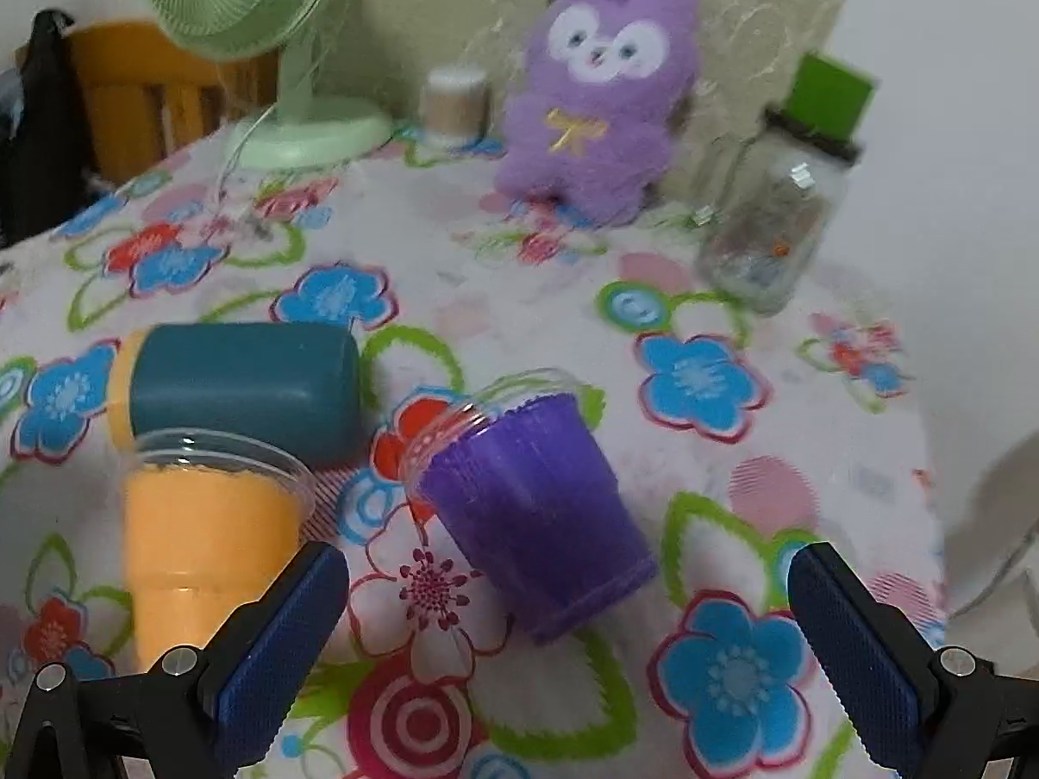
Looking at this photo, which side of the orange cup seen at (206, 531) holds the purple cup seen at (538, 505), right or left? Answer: right
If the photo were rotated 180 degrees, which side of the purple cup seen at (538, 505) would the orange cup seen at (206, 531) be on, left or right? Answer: right
